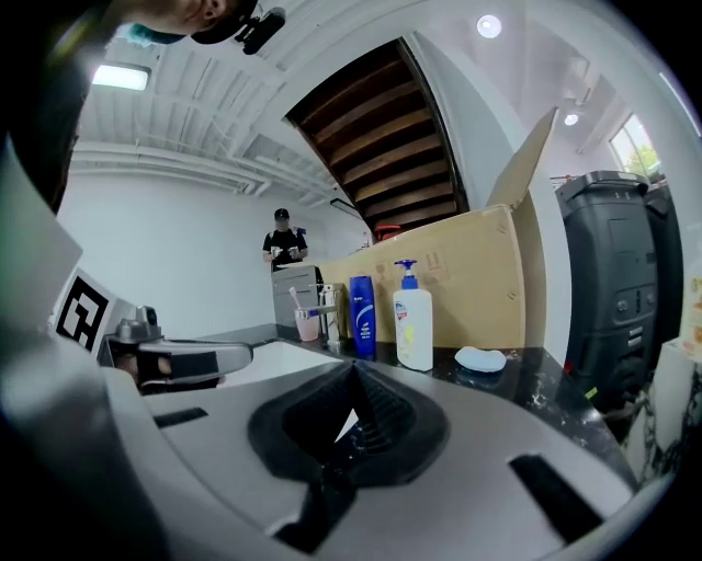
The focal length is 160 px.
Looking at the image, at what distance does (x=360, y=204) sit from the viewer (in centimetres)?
225.0

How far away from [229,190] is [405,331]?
2.945m

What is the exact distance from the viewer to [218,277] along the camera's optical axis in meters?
1.840

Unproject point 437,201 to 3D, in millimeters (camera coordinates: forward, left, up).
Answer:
(1967, -1132, 1058)

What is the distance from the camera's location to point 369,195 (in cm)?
200.6

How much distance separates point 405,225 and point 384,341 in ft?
7.659

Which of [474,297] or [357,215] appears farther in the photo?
[357,215]

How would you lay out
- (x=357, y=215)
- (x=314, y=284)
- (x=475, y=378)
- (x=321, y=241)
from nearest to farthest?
(x=475, y=378) < (x=314, y=284) < (x=321, y=241) < (x=357, y=215)

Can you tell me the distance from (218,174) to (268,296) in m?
1.877

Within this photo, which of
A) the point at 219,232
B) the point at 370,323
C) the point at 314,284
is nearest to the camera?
the point at 370,323

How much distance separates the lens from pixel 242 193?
2.128 m

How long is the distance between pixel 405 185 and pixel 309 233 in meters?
1.987

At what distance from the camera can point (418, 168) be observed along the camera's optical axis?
1615 millimetres

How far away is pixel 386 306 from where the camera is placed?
0.406 meters

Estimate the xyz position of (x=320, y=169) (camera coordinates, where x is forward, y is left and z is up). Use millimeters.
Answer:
(2407, 525, 1818)

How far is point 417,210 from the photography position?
2189mm

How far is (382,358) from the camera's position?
33.5cm

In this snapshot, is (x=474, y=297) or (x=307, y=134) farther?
(x=307, y=134)

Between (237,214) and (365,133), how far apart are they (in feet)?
6.708

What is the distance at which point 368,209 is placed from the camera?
91.66 inches

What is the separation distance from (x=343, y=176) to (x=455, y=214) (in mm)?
1565

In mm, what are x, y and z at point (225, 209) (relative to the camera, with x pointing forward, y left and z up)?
(1934, 1828, 1005)

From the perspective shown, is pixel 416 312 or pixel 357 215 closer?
pixel 416 312
